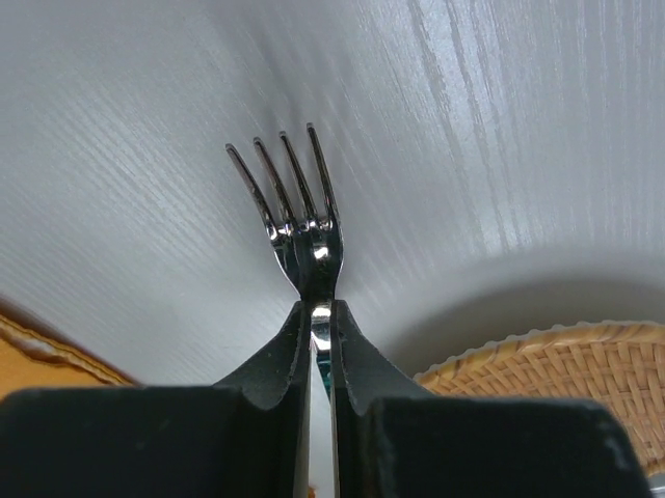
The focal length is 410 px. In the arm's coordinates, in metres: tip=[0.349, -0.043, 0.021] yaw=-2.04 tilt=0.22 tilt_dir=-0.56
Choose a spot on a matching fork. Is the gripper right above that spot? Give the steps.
Matching fork: at (308, 246)
Going straight down, the gripper lands at: (321, 294)
Error right in the image ≈ -0.005 m
Error up in the image ≈ 0.029 m
Image right, in the arm's axes = (cos(yaw), sin(yaw)) = (cos(-2.04), sin(-2.04)) = (-0.452, -0.892)
Image up, in the arm's axes = (-sin(yaw), cos(yaw)) = (0.892, -0.452)
Move = error right * image right + error up * image up = -0.005 * (-0.452, -0.892) + 0.029 * (0.892, -0.452) = (0.028, -0.009) m
Goal = tip + move = (0.349, -0.043) + (0.028, -0.009) = (0.377, -0.052) m
Length of the move = sqrt(0.028^2 + (-0.009)^2) = 0.029 m
Lined up (within 0.02 m)? 0.029 >= 0.02, so no
